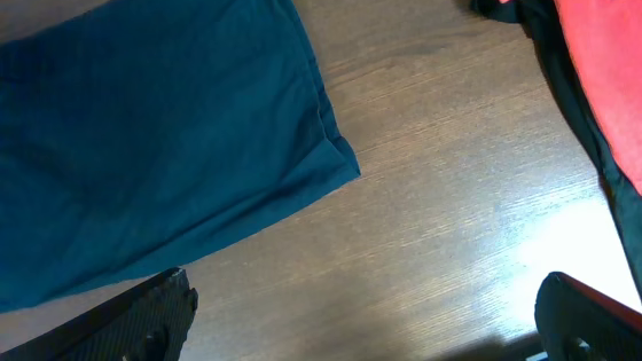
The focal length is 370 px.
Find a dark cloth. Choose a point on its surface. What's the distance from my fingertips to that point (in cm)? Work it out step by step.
Where the fingertips would meet: at (362, 290), depth ≈ 9.5 cm
Dark cloth: at (174, 143), depth ≈ 38.9 cm
Forward = object depth − fingertip depth = 38.9 − 9.5 = 29.4 cm
Right of the fingertips ≈ -19.8 cm
Down from the fingertips ≈ -4.5 cm
Distance = √(forward² + right² + down²) = √(29.4² + (-19.8)² + (-4.5)²) = 35.7 cm
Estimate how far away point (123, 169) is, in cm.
38.5
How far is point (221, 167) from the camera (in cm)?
38.7
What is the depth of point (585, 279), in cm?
38.2
